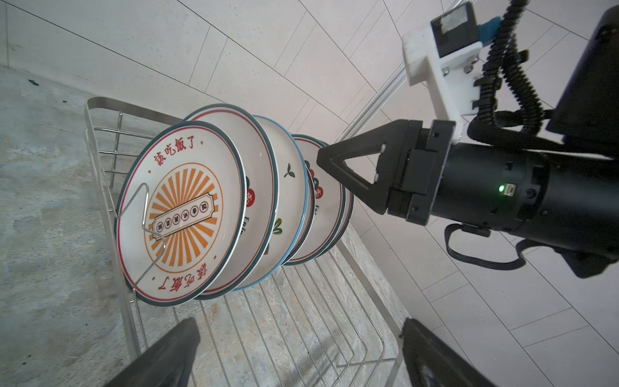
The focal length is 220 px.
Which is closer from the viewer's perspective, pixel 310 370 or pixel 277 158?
pixel 277 158

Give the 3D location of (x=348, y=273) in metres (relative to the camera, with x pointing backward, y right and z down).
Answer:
(-0.546, 0.125, 0.159)

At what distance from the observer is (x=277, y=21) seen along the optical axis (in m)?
0.46

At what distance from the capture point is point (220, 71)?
480 mm

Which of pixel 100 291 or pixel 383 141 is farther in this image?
pixel 100 291

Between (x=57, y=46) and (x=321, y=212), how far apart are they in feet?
1.58

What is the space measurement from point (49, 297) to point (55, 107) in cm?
28.0

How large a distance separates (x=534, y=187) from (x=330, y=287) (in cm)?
38.3

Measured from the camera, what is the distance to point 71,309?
0.672 feet

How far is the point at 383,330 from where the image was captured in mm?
490

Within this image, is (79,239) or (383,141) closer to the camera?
(383,141)

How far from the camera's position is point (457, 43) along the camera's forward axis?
151 millimetres

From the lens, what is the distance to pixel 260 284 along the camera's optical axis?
1.159 ft

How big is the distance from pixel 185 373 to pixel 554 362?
80.9 centimetres

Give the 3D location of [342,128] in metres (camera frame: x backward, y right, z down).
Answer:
(-0.823, 0.164, -0.277)

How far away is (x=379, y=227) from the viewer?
0.77 m

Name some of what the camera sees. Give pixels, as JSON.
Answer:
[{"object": "dish rack", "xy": [100, 160]}]

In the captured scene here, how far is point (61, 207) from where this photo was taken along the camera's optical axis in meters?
0.25
